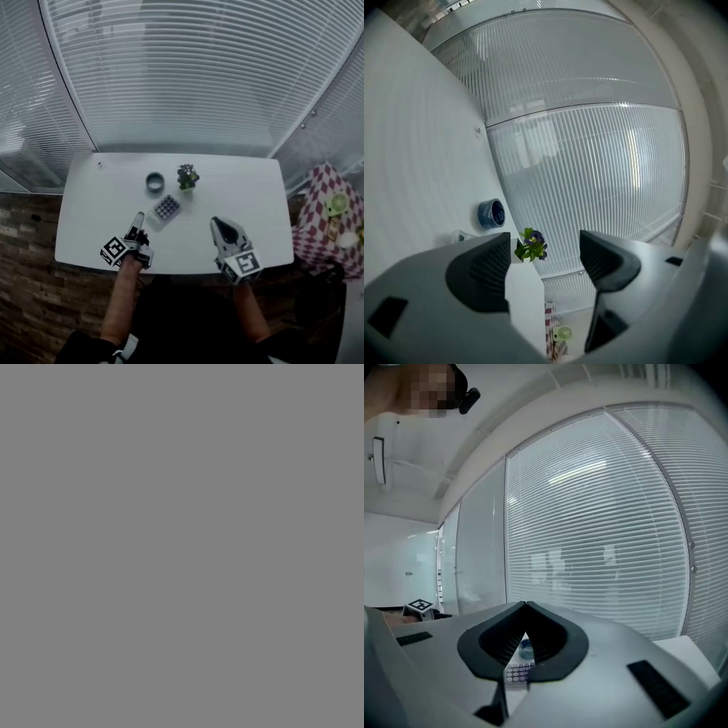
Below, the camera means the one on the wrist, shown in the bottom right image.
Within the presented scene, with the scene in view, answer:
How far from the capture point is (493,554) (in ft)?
2.533

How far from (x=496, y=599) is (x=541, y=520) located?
671mm

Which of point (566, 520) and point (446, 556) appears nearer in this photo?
point (566, 520)

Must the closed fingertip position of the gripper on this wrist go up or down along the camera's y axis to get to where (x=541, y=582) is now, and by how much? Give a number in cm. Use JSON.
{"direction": "down", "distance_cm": 15.1}

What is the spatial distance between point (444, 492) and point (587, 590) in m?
3.714

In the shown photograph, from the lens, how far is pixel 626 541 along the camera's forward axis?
0.424m

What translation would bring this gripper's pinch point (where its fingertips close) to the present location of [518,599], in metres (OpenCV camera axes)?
(-0.154, 0.297, 0.531)

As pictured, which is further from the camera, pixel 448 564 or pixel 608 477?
pixel 448 564

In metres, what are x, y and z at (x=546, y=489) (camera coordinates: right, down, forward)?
(0.008, -0.347, 0.617)

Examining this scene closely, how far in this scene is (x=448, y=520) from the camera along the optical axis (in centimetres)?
148.8

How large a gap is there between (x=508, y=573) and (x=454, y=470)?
2652 mm

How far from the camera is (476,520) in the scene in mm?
947

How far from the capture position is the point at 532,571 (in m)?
0.612

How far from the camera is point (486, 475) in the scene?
961 millimetres

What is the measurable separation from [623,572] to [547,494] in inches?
22.34

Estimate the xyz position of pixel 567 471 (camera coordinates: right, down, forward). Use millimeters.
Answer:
(138, -436, 563)

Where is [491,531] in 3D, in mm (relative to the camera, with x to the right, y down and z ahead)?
(-447, -123, 811)

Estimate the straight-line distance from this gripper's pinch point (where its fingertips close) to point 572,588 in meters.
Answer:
0.458

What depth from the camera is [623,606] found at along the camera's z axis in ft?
1.309

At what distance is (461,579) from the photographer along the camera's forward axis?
1.039 m

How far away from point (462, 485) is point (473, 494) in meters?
0.647

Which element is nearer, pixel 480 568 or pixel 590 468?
pixel 590 468

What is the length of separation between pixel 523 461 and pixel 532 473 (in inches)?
8.36

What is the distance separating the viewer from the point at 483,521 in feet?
2.885

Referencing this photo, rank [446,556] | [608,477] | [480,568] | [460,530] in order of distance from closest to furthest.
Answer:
1. [608,477]
2. [480,568]
3. [460,530]
4. [446,556]

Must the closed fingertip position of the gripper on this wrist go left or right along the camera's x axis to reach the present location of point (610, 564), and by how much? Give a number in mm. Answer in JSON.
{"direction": "right", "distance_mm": 308}

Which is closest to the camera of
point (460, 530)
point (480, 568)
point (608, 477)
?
point (608, 477)
